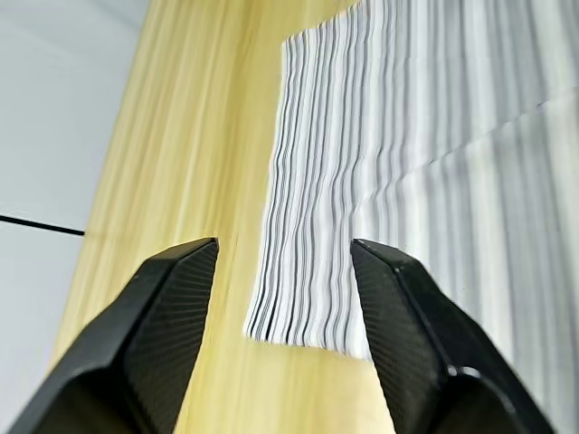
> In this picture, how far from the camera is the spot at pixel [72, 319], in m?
0.620
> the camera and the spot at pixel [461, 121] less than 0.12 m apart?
no
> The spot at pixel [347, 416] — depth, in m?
0.174
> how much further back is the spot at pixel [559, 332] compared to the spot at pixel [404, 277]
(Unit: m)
0.055
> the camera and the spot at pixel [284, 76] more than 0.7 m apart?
no
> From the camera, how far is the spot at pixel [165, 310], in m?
0.063
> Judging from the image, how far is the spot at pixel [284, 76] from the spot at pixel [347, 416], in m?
0.322
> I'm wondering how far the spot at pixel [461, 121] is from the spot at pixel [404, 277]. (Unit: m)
0.151
